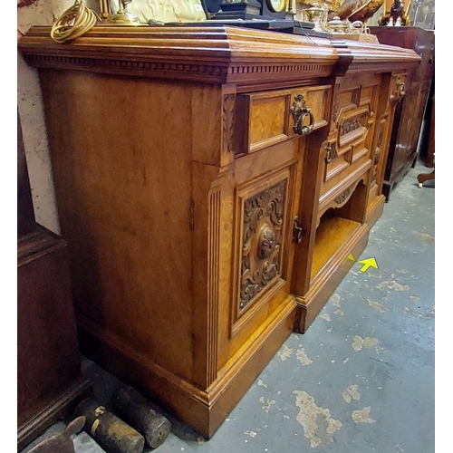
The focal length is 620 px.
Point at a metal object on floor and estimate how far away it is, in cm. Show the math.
Position in the image: (141, 416)
Edge pixels: (116, 390), (164, 440)
Span in the image = √((164 − 116)² + (440 − 390)²) = 69 px
Real span ≈ 21.0 cm
Distance from the camera = focal length × real span ÷ span in the image = 620 × 21.0 ÷ 69 = 188.7 cm
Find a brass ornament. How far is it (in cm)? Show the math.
Position in the image: (301, 116)
Edge pixels: (297, 94), (304, 134)
Span in the image = √((304 − 297)² + (134 − 94)²) = 41 px
Real span ≈ 11.5 cm
Distance from the camera = focal length × real span ÷ span in the image = 620 × 11.5 ÷ 41 = 173.9 cm
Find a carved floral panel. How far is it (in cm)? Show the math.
Position in the image: (261, 242)
Edge pixels: (242, 311), (272, 186)
Span in the image = √((272 − 242)² + (311 − 186)²) = 129 px
Real span ≈ 40.2 cm
Distance from the camera = focal length × real span ÷ span in the image = 620 × 40.2 ÷ 129 = 193.2 cm
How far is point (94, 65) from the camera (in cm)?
168.1
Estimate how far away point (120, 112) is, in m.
1.712
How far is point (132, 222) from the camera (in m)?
1.822
